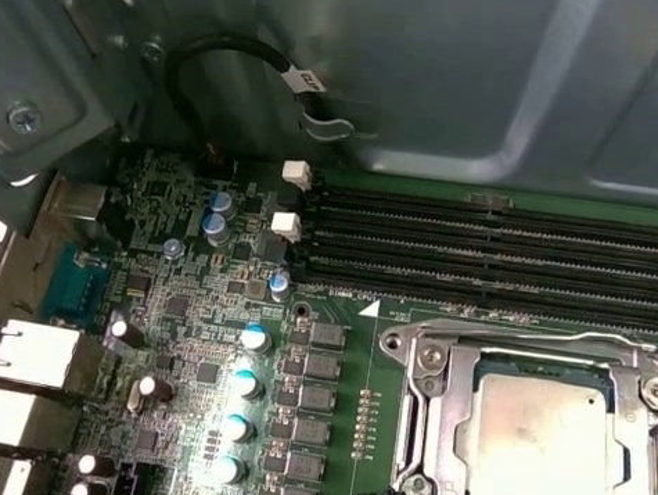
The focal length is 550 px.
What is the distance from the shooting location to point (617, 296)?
18.0cm

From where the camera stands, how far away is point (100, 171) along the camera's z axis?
20.0 centimetres

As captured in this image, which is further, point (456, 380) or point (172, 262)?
point (172, 262)

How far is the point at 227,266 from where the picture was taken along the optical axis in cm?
19.4

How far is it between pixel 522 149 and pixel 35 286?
16.4cm

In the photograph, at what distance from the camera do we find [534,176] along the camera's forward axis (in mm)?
194

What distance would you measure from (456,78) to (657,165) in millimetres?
74

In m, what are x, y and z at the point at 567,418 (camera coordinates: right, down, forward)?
(0.071, 0.051, 0.159)

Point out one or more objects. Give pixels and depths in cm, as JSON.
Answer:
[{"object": "cpu cover", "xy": [442, 431], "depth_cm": 16.1}, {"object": "motherboard", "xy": [215, 294], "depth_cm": 19.0}]

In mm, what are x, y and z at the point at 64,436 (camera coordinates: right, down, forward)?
(-81, 58, 165)

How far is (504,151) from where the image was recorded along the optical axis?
18.8 cm

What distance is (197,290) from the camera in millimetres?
191

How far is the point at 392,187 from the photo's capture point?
8.03 inches

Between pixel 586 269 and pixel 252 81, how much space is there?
12.6cm

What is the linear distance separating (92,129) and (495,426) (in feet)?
0.478

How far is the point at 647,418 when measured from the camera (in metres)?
0.159

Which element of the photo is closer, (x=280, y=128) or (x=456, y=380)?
(x=456, y=380)
